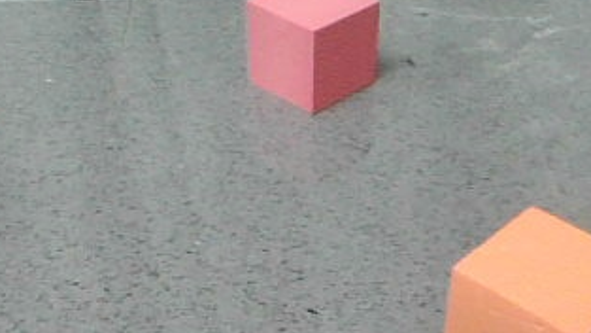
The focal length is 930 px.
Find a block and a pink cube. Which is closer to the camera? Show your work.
Block: pixel (546, 301), depth: about 37.1 cm
Pink cube: pixel (312, 27), depth: about 56.5 cm
Depths: 37.1 < 56.5
Closer to the camera: block
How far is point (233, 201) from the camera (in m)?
0.528
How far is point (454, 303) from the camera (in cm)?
39.8
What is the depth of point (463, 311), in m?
0.396
